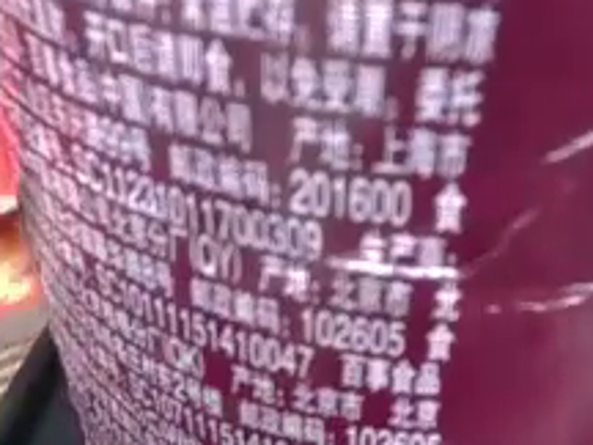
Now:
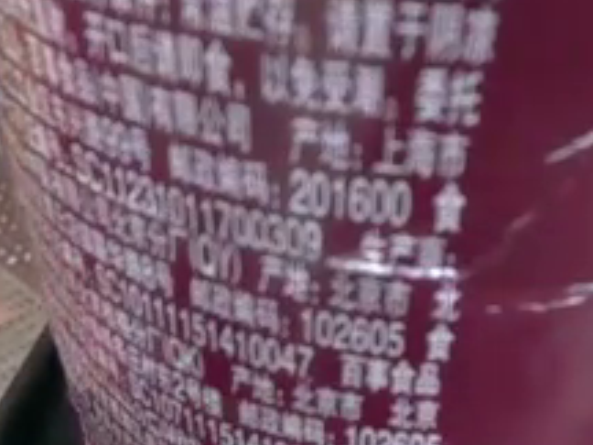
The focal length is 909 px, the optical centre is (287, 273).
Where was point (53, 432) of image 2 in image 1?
on the gripper
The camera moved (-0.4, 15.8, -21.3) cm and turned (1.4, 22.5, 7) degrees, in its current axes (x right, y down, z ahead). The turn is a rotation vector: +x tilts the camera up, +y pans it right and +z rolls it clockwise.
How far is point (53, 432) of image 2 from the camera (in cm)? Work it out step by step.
Match in image 1: it moves with the camera, so can't triangulate
Depth by eye ~ 9.3 cm
